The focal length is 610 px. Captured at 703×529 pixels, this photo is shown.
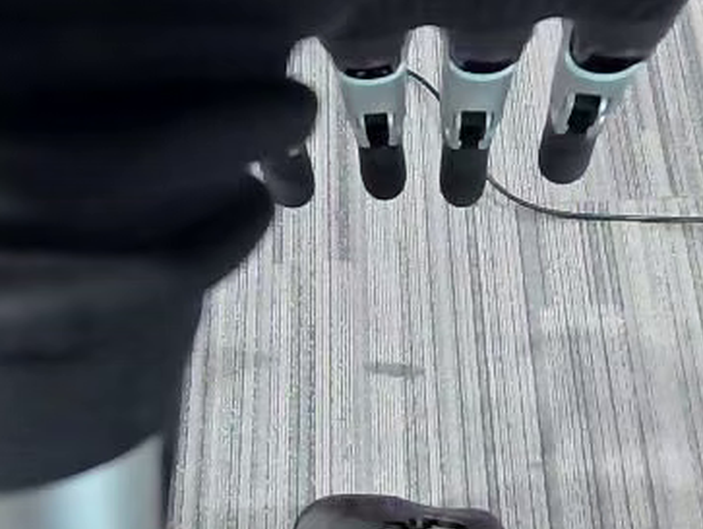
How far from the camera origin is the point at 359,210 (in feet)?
2.183

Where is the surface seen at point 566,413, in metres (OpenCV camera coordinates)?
(0.212, 0.147, 0.603)

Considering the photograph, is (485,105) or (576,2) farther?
(485,105)

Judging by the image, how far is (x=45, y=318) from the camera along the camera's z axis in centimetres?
6.1

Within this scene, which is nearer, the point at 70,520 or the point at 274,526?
the point at 70,520

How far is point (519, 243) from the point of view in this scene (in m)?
0.650

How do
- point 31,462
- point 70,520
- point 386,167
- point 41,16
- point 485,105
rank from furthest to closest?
point 386,167 > point 485,105 > point 70,520 > point 31,462 > point 41,16

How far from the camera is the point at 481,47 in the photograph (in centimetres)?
10.4

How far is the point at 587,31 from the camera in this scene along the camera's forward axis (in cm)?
10.2

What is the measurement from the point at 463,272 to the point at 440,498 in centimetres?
22.3

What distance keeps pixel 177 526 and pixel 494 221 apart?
0.434 metres

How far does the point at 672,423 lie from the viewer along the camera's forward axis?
0.597 meters

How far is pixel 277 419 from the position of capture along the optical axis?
60.8 cm

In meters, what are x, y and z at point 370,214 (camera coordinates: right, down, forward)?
(0.021, -0.056, 0.664)

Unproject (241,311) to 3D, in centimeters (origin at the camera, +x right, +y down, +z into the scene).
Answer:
(-11.1, 4.6, 62.7)

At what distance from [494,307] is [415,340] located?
0.090 m

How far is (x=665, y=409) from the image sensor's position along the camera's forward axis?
1.971 ft

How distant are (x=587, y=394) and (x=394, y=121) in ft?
1.675

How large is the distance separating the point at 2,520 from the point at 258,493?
53.0cm

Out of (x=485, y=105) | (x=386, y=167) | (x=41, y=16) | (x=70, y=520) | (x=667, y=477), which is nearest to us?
(x=41, y=16)

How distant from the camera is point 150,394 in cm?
7.8

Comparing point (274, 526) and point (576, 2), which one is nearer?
point (576, 2)

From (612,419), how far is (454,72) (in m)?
0.535
